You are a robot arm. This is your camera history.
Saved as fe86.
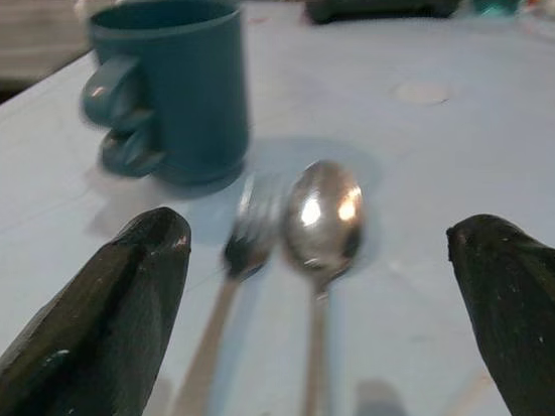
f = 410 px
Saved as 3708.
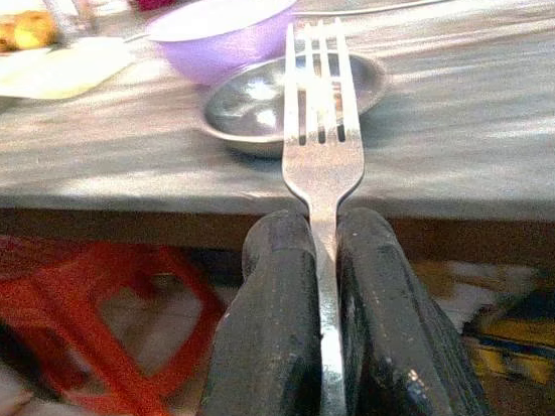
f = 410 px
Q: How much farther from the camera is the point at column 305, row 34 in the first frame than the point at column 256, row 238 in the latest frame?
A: 39.1cm
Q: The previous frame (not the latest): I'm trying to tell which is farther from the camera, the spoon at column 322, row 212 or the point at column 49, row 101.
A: the point at column 49, row 101
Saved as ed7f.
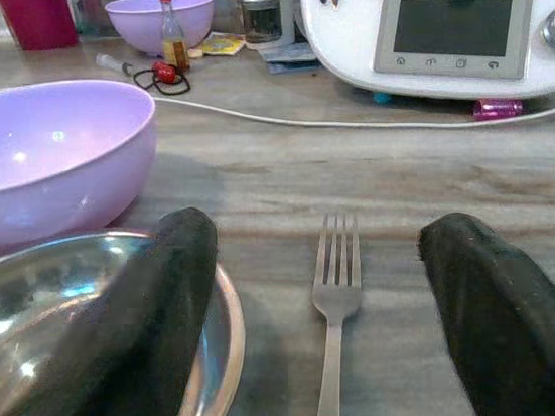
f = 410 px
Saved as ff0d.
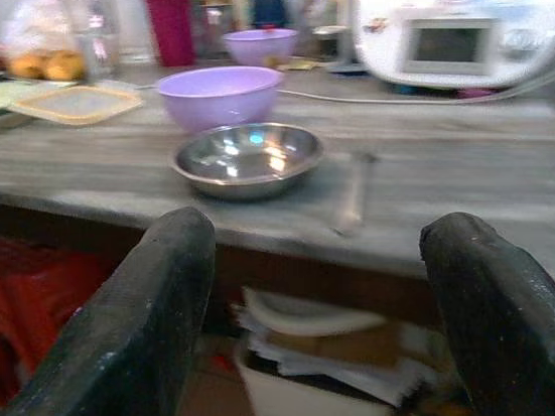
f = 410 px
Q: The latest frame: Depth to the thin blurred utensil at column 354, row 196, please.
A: 32.7cm
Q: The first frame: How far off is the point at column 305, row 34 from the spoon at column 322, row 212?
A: 36.0cm
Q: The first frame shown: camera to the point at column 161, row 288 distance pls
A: 8.2cm
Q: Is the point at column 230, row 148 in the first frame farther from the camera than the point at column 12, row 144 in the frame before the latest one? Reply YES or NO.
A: NO
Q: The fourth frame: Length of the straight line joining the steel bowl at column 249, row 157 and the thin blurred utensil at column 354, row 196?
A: 11.7cm
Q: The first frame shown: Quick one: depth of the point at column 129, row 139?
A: 18.1cm
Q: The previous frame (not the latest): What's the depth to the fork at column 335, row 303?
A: 17.9cm
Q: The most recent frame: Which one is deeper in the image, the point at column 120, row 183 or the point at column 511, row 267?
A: the point at column 120, row 183
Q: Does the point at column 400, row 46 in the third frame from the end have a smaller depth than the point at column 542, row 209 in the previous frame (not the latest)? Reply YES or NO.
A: NO
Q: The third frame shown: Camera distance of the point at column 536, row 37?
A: 30.9cm
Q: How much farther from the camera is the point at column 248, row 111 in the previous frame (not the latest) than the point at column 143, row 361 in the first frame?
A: 29.7cm
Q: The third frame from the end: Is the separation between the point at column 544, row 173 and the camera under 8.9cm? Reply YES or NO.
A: NO
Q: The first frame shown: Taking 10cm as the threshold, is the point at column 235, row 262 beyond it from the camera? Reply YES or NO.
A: YES
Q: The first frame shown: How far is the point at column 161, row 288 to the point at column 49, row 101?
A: 34.8cm
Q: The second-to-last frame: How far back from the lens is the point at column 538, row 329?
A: 5.9cm
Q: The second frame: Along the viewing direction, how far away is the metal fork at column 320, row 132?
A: 12.9cm
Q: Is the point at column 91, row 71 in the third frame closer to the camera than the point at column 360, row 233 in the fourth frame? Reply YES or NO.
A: NO
